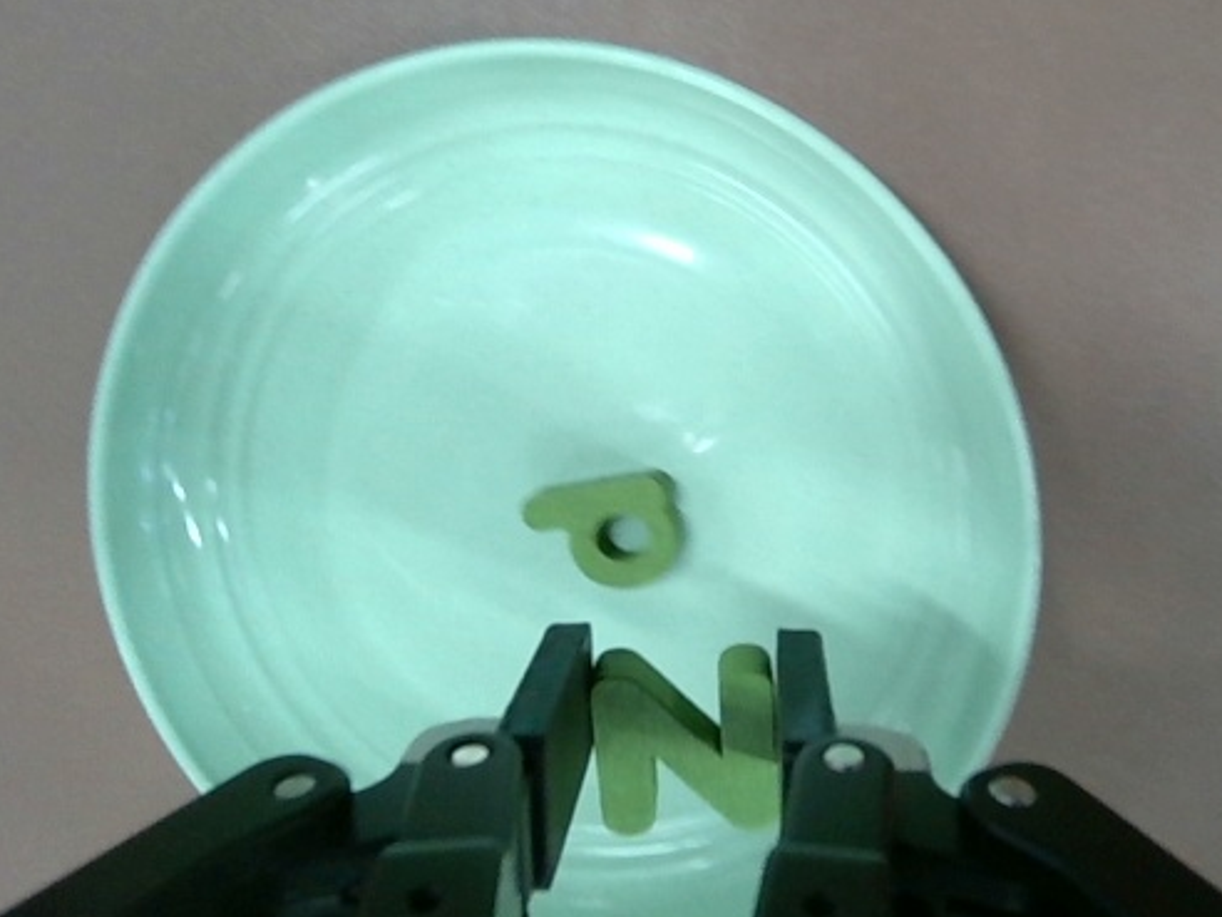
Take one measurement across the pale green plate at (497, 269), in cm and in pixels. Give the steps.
Real size ≈ 19.0 cm
Opposite edges: (95, 413), (1016, 410)
Apparent size = √((1016 − 95)² + (413 − 410)²) = 921 px
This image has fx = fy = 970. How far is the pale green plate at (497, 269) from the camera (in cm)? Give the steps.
Depth = focal length × real size ÷ apparent size = 970 × 19.0 ÷ 921 = 20.0 cm
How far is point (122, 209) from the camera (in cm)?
22.4
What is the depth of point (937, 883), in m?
0.106
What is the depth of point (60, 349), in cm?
23.1
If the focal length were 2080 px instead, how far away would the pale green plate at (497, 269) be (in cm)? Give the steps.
Depth = focal length × real size ÷ apparent size = 2080 × 19.0 ÷ 921 = 42.9 cm
